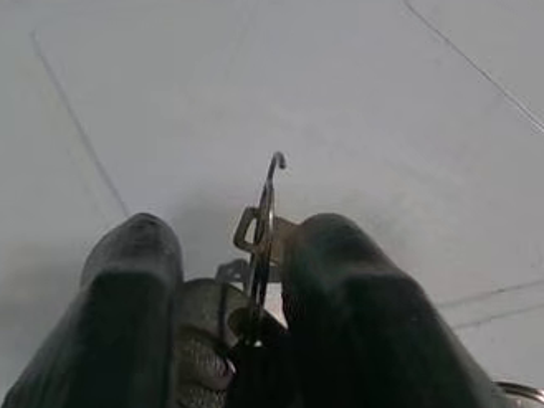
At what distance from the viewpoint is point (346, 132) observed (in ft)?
0.502

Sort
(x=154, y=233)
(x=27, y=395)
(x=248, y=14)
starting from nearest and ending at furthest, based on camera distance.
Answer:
(x=27, y=395) → (x=154, y=233) → (x=248, y=14)

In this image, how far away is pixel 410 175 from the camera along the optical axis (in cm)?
14.9

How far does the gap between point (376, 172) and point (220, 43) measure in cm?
5.1

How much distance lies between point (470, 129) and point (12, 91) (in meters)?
0.105

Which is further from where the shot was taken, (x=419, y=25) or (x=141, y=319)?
(x=419, y=25)

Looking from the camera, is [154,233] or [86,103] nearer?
[154,233]

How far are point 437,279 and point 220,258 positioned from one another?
0.042m

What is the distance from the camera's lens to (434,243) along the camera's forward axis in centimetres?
13.7

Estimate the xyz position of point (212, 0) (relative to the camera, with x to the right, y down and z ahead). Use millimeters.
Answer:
(-16, -54, 178)

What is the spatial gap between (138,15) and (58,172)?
57 mm

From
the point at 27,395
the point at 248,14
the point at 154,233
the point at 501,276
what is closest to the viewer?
the point at 27,395

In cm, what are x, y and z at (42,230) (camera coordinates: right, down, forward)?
(-4.2, 0.5, 11.9)

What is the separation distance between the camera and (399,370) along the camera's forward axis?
2.58 inches

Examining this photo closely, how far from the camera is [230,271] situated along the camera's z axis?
13.3 centimetres

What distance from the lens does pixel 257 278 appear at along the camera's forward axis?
0.115 meters

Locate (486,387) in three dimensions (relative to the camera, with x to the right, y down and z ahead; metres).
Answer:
(0.020, 0.017, 0.067)

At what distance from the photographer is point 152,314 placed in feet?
0.242

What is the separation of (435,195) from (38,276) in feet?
0.273

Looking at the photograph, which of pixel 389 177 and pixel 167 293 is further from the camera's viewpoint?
pixel 389 177

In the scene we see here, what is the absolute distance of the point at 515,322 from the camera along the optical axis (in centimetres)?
12.9

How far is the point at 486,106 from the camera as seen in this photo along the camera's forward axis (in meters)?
0.171

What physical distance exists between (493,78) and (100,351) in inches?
5.57
